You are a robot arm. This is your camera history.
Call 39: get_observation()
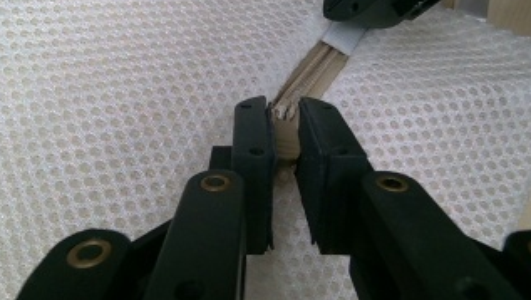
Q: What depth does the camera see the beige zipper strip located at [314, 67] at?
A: around 12.3 cm
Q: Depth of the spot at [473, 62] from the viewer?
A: around 12.7 cm
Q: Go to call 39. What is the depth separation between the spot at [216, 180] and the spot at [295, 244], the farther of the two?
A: around 4.5 cm
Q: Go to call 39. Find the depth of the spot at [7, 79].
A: around 11.0 cm
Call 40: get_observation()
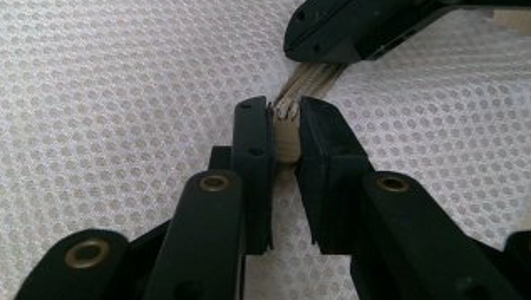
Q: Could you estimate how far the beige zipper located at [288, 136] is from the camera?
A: around 9.9 cm
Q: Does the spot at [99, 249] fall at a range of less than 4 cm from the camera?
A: no
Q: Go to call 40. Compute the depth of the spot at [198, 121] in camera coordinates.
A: around 11.4 cm
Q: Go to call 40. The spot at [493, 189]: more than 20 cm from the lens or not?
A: no
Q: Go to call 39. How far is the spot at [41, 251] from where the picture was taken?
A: around 10.2 cm
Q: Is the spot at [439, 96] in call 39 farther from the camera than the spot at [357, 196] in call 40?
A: yes
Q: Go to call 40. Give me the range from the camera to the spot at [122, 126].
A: around 11.0 cm
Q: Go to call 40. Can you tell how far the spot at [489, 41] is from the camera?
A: around 12.7 cm
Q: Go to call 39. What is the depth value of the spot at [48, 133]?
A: around 10.8 cm
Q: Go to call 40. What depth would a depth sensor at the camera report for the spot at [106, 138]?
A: around 10.9 cm
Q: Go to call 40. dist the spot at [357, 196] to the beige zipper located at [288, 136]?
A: around 3.4 cm
